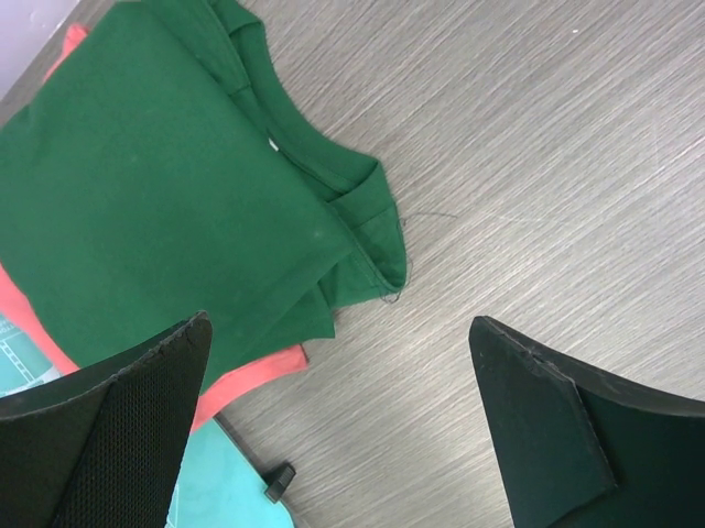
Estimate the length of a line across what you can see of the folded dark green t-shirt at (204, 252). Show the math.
Physical span ~ 26.8 cm
Edge pixels: (53, 72), (300, 367)
Span in the image = sqrt((300 - 53)**2 + (367 - 72)**2) = 385 px
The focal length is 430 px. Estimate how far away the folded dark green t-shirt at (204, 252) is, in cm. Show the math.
Distance = focal length * physical span / span in the image = 430 * 26.8 / 385 = 29.9 cm
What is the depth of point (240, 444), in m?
0.381
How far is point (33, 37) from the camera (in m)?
0.335
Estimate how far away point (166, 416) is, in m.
0.111
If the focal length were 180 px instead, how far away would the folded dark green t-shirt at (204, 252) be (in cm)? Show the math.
Distance = focal length * physical span / span in the image = 180 * 26.8 / 385 = 12.5 cm
